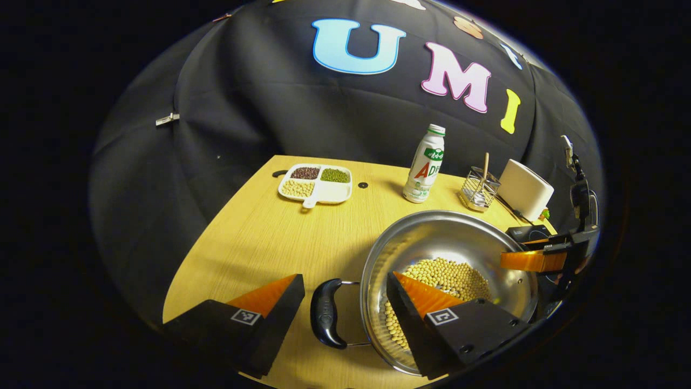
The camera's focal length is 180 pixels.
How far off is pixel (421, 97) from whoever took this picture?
48 centimetres
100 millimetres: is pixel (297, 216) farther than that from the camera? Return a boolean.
true
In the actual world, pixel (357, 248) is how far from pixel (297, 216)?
12 centimetres
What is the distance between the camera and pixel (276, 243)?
24 centimetres
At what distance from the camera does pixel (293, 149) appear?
55 centimetres
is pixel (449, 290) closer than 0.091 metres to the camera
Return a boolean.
false
